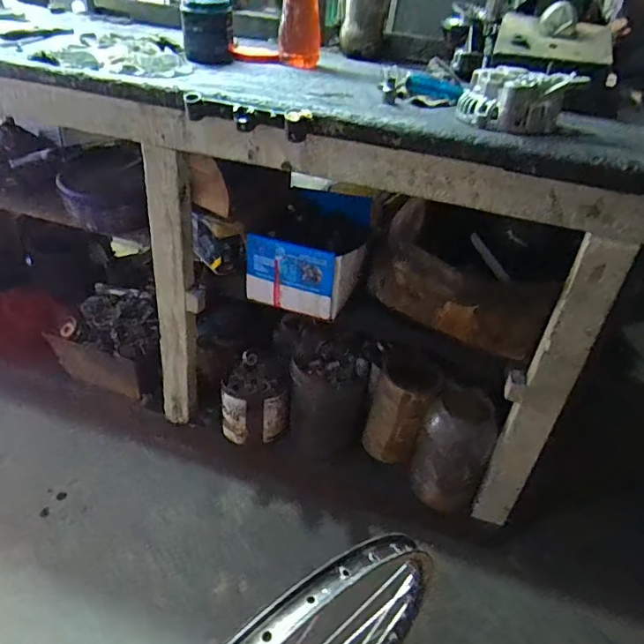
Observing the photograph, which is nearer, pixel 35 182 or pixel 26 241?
pixel 35 182

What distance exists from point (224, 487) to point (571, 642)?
0.759 metres

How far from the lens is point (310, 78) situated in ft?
3.008

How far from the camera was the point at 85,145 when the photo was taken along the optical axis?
1.369 m

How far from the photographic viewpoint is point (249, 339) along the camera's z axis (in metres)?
1.247

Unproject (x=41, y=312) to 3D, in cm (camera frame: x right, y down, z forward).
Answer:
(-74.4, -2.5, 136.2)

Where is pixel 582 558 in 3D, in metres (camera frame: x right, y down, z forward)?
(0.549, 0.499, 1.083)

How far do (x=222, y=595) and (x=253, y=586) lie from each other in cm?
6.4

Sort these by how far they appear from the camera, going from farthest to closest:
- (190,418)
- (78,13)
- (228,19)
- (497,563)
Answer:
(78,13) > (190,418) > (497,563) > (228,19)

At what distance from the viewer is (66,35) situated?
1.062 metres

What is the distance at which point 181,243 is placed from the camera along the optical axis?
966mm

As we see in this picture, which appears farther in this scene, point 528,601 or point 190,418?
point 190,418

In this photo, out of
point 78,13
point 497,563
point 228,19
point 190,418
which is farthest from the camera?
point 78,13

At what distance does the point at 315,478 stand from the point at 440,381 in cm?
35.3

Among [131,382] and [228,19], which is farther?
[131,382]

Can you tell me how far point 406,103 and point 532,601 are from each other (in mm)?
968

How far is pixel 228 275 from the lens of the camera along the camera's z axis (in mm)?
1062

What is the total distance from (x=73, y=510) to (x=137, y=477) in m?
0.142

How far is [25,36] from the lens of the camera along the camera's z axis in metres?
1.017

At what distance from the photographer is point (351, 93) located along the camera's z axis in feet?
2.804

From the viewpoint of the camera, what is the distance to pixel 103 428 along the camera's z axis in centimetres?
130.4

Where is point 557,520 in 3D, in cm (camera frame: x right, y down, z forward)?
(50.9, 42.8, 111.2)

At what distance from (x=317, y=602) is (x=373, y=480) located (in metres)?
0.705
